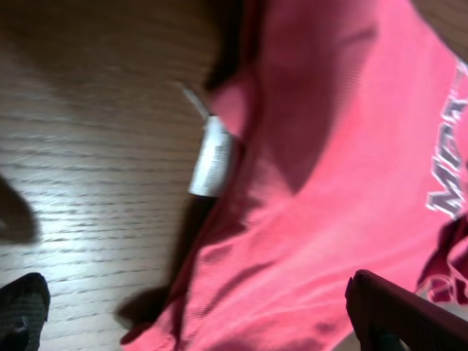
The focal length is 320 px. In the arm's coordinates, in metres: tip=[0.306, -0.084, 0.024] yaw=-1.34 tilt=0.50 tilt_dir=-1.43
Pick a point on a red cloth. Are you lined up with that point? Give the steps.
Red cloth: at (364, 117)
Going straight down, the gripper lands at: (152, 223)
Gap right in the image ≈ 0.073 m
Gap up in the image ≈ 0.040 m
Image right, in the arm's axes = (cos(yaw), sin(yaw)) = (cos(-1.34), sin(-1.34)) = (0.229, -0.973)
Image up, in the arm's axes = (-sin(yaw), cos(yaw)) = (0.973, 0.229)
Move = gap right * image right + gap up * image up = 0.073 * (0.229, -0.973) + 0.040 * (0.973, 0.229) = (0.056, -0.062) m
New position = tip + move = (0.306, -0.084) + (0.056, -0.062) = (0.362, -0.146) m
Length of the move = sqrt(0.056^2 + (-0.062)^2) = 0.084 m
Lined up (within 0.02 m)? 0.084 >= 0.02, so no
